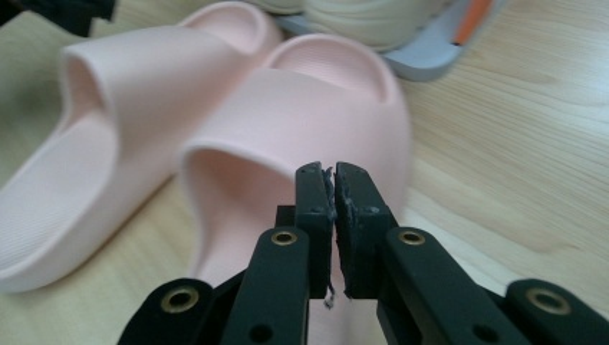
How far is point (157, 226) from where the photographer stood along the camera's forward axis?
206 mm

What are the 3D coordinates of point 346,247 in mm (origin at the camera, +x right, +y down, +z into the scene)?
(12, 20, 83)

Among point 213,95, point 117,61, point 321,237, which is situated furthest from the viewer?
point 213,95

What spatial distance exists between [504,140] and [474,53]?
0.07 metres

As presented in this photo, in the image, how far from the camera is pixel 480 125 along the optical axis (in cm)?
19.1

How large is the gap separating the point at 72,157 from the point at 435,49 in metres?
0.26

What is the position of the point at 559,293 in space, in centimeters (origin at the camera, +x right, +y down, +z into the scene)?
(4.7, 2.2, 5.7)

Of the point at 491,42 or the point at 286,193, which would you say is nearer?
the point at 286,193

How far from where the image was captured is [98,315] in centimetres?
18.6

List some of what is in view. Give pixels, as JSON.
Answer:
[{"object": "strap", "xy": [287, 108]}]

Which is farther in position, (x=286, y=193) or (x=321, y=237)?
(x=286, y=193)

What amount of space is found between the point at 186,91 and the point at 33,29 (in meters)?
0.33

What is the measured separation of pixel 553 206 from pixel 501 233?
3.1 centimetres

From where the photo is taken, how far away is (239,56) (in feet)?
0.67

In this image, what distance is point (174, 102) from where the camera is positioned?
190mm

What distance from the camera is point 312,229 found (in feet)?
0.26

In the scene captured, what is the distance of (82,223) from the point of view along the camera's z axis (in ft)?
0.61

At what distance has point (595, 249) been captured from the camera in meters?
0.15
